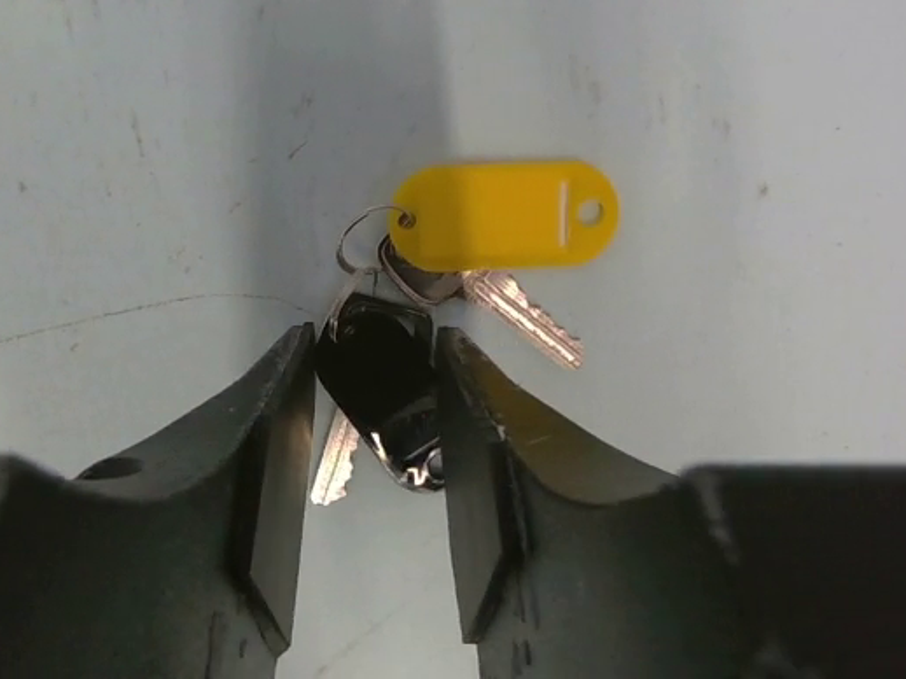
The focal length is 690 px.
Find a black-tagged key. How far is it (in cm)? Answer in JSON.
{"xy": [375, 368], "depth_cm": 15.2}
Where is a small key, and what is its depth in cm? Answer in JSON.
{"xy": [490, 289], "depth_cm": 16.0}
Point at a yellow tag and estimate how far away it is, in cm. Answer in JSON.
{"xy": [483, 214], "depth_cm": 15.2}
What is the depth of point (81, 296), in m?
0.16
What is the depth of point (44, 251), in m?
0.16
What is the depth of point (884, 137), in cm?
15.7
